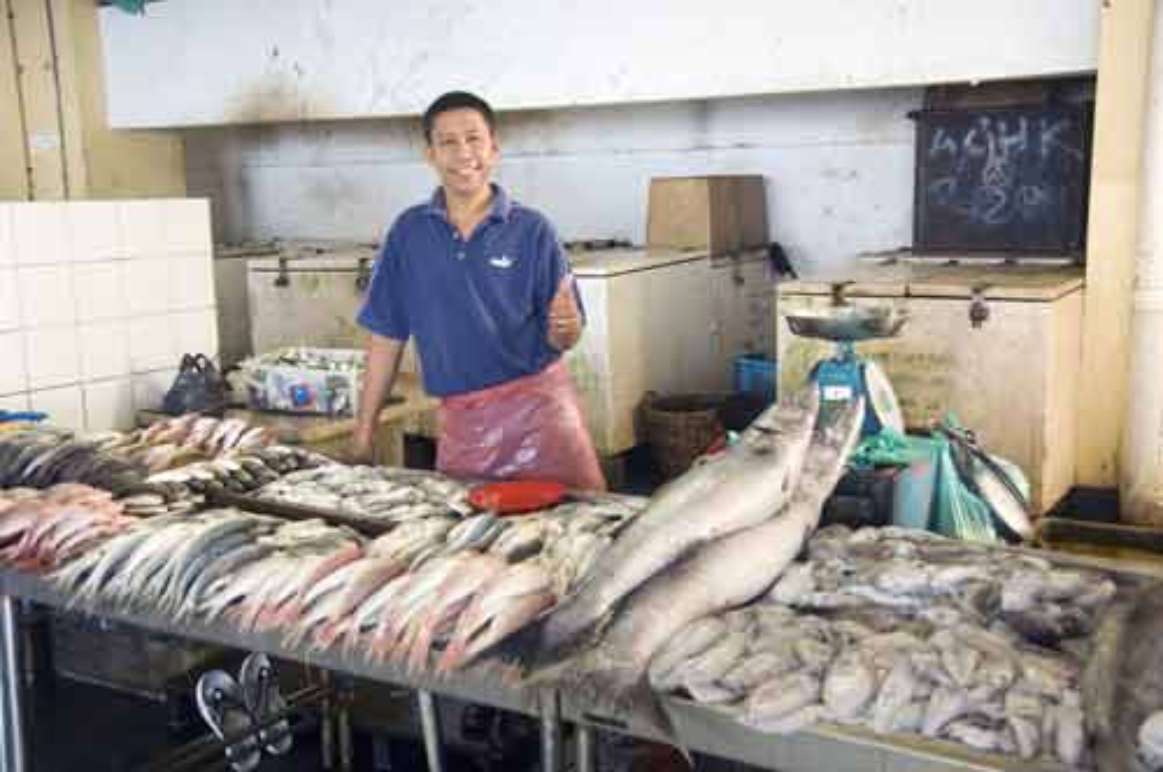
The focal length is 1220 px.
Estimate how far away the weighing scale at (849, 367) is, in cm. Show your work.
Edges: (863, 305), (864, 436)
Physical span ≈ 31.0 cm
Apparent span = √((864 - 863)² + (436 - 305)²) = 131 px
Distance = focal length · physical span / apparent span = 1220 · 31.0 / 131 = 288.7 cm
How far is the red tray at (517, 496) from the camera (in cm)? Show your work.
Edges: (467, 500), (567, 493)
Physical span ≈ 22.3 cm
Apparent span = √((567 - 467)² + (500 - 493)²) = 100 px
Distance = focal length · physical span / apparent span = 1220 · 22.3 / 100 = 272.1 cm
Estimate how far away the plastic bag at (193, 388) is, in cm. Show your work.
Edges: (161, 403), (227, 403)
Physical span ≈ 24.7 cm
Apparent span = 227 - 161 = 66 px
Distance = focal length · physical span / apparent span = 1220 · 24.7 / 66 = 456.6 cm
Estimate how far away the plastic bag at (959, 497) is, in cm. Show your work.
Edges: (933, 434), (999, 541)
Physical span ≈ 27.6 cm
Apparent span = √((999 - 933)² + (541 - 434)²) = 126 px
Distance = focal length · physical span / apparent span = 1220 · 27.6 / 126 = 267.2 cm
